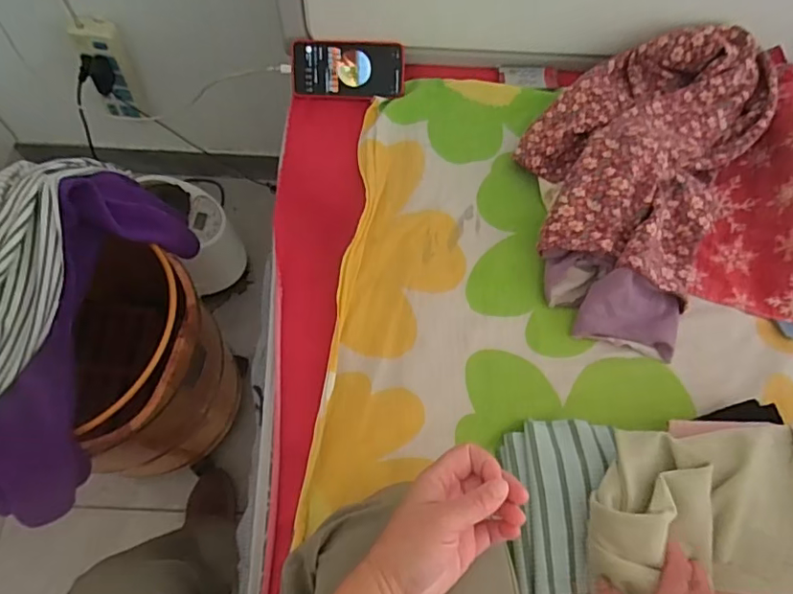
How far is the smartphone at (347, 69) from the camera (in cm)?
76.8
